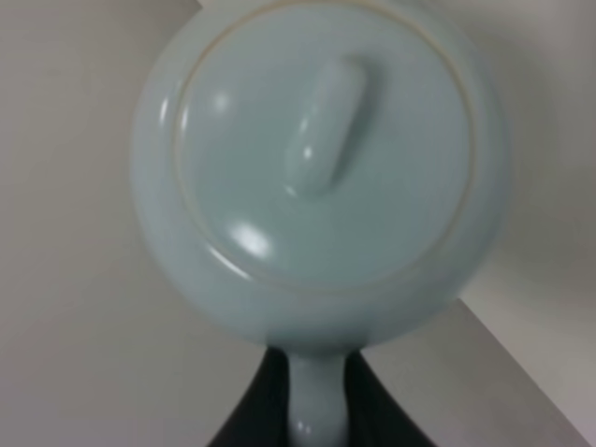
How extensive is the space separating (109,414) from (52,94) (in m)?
0.18

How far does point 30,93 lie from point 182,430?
203 mm

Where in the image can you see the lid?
[392,186]

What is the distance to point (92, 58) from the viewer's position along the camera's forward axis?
33.1 centimetres

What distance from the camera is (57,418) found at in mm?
290

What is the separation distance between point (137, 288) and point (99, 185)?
0.06 metres

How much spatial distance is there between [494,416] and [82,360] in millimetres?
207

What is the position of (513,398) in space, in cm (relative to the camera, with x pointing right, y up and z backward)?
(10.4, -8.5, -27.8)

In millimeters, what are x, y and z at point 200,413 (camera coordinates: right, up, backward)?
(-50, -98, -295)

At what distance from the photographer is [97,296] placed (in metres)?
0.30

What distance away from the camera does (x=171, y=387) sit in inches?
11.67

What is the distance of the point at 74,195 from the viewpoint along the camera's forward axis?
0.31 m

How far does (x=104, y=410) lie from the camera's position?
0.958 ft

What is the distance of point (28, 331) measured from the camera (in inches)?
11.73

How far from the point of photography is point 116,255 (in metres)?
0.31
